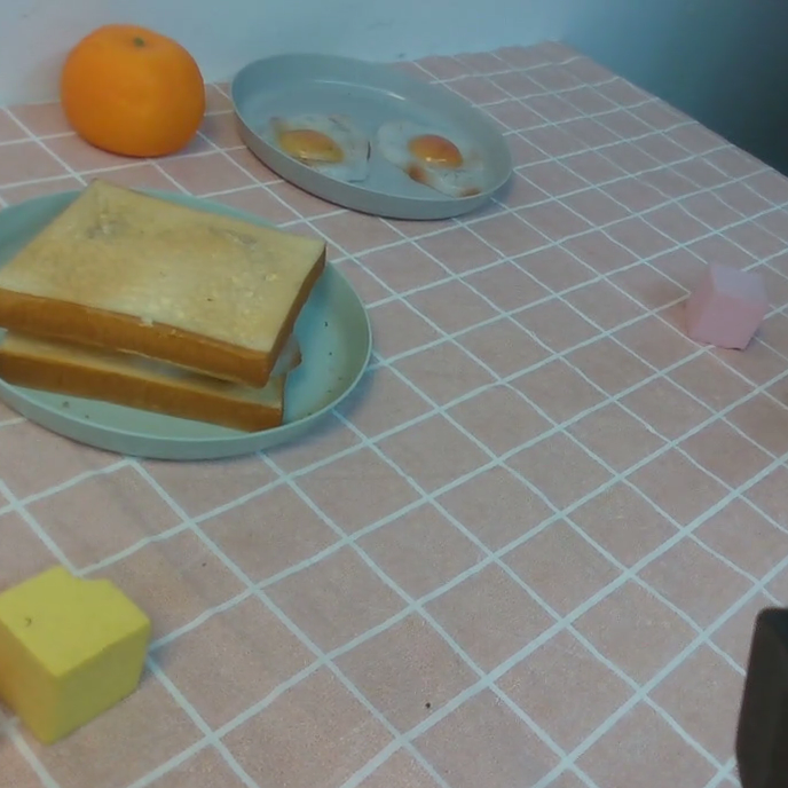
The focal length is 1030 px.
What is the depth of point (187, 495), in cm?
41.0
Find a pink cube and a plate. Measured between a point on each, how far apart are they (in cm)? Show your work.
Pink cube: pixel (725, 305), depth ≈ 59.4 cm
Plate: pixel (292, 84), depth ≈ 69.8 cm
Offset in the image plane ≈ 30.6 cm
Depth offset = 69.8 − 59.4 = 10.4 cm
Distance = √(offset in the image plane² + depth offset²) = √(30.6² + 10.4²) = 32.3 cm
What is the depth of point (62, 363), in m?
0.42
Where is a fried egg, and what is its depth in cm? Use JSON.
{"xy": [317, 139], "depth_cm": 65.4}
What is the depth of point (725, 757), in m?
0.39
